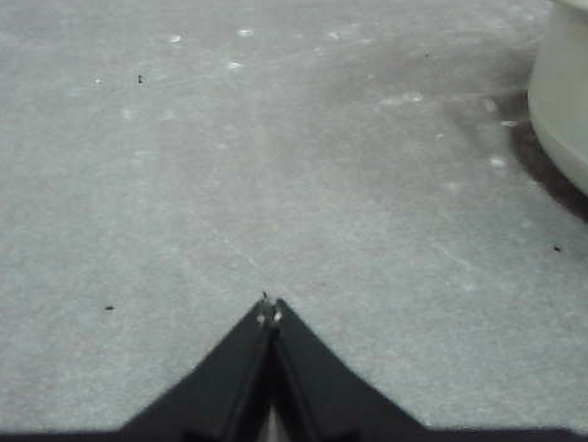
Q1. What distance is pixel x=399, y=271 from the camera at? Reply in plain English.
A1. Measured from the camera, pixel x=399, y=271 is 28.4 centimetres away.

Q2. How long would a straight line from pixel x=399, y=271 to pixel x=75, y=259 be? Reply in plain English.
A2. Taking depth into account, pixel x=399, y=271 and pixel x=75, y=259 are 16.3 centimetres apart.

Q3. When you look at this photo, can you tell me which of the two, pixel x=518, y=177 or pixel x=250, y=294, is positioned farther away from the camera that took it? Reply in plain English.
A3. Between pixel x=518, y=177 and pixel x=250, y=294, the object deeper in the scene is pixel x=518, y=177.

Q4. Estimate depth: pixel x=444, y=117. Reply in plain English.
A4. Relative to the camera, pixel x=444, y=117 sits at a depth of 39.6 centimetres.

